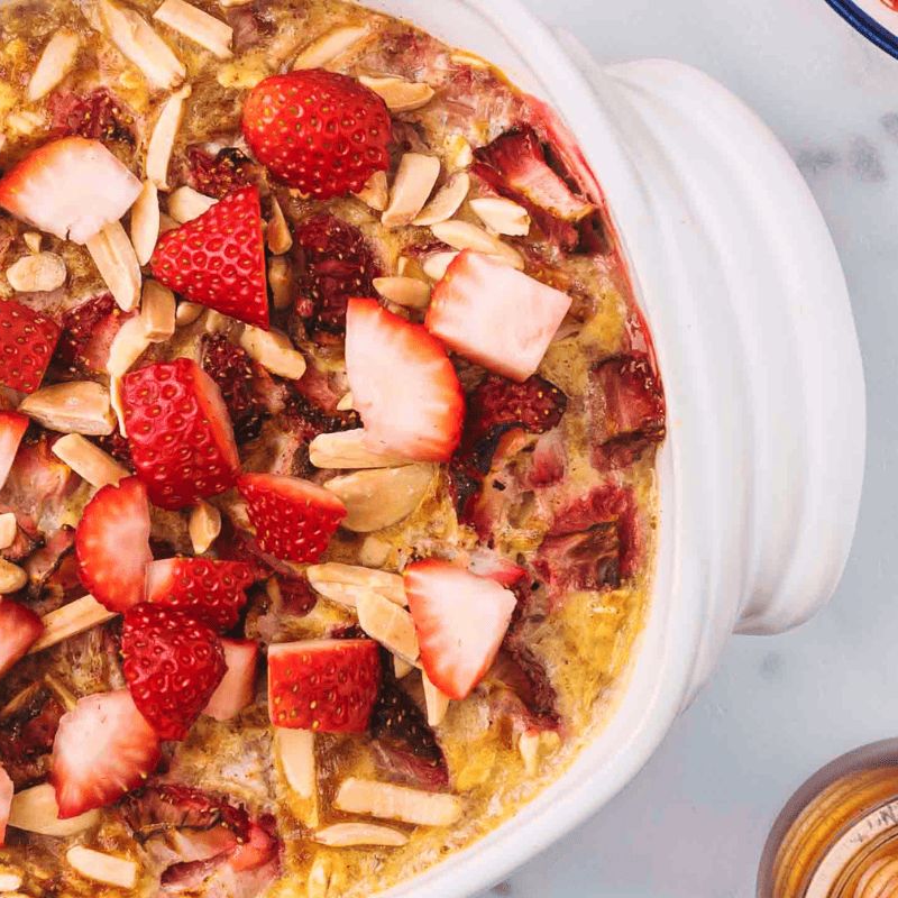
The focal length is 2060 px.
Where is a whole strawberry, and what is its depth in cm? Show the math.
Location: (318, 130)
Endpoints: (244, 107), (387, 154)
Apparent size = sqrt((387 - 244)^2 + (154 - 107)^2) = 151 px
True size ≈ 2.6 cm
Depth = focal length * true size / apparent size = 2060 * 2.6 / 151 = 35.5 cm
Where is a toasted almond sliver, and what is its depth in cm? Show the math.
Location: (397, 803)
Endpoints: (337, 794), (461, 814)
Apparent size = sqrt((461 - 337)^2 + (814 - 794)^2) = 126 px
True size ≈ 2.3 cm
Depth = focal length * true size / apparent size = 2060 * 2.3 / 126 = 37.6 cm
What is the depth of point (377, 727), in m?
0.380
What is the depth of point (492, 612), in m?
0.367
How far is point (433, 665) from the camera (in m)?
0.370
